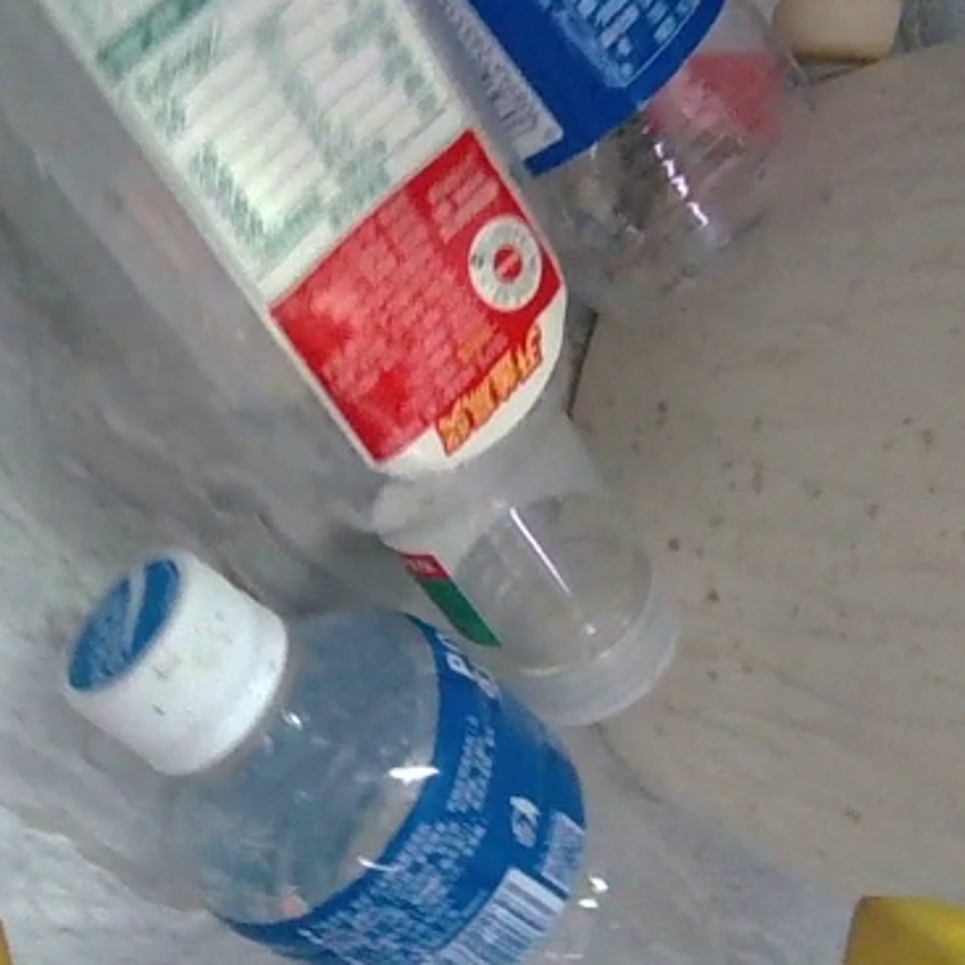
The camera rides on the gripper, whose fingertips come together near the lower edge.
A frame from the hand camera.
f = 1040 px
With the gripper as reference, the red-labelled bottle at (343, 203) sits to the left.
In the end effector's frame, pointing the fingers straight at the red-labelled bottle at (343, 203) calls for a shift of 11 mm left and 57 mm up.
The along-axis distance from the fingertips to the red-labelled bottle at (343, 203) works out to 76 mm.
